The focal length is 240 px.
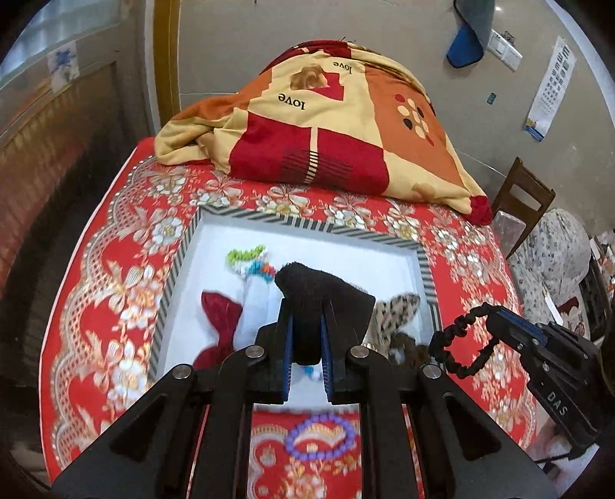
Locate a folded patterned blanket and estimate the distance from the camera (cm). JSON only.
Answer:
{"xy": [338, 123], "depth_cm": 39.6}

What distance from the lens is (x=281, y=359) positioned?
0.242 ft

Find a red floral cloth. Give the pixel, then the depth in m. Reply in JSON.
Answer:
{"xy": [115, 269], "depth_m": 0.245}

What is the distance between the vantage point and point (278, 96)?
1.232 ft

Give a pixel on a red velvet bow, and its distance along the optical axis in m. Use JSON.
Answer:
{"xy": [219, 319], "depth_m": 0.223}

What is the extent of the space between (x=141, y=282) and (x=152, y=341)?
100 mm

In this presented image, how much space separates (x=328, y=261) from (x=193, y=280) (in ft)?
0.578

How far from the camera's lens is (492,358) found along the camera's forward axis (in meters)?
0.281

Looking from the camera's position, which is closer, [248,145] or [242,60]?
[248,145]

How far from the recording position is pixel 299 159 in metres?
0.358

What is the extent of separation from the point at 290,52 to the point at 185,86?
0.349 metres

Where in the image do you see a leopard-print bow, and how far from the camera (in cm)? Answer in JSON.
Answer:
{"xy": [398, 311], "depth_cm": 25.4}

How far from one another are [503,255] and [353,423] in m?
0.533

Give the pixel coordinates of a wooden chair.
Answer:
(523, 200)

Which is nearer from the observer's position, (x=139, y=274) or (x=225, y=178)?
(x=139, y=274)

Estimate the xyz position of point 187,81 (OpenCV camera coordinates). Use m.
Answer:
(-0.365, -0.530, 0.531)

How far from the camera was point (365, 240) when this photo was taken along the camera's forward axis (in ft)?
1.089

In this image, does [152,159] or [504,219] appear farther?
[504,219]

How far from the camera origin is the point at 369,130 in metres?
0.408

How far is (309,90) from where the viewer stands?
15.63 inches

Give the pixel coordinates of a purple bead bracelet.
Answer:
(319,438)

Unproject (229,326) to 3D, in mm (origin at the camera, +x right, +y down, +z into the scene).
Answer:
(-76, 76, 226)

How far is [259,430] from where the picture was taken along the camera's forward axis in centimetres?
18.9
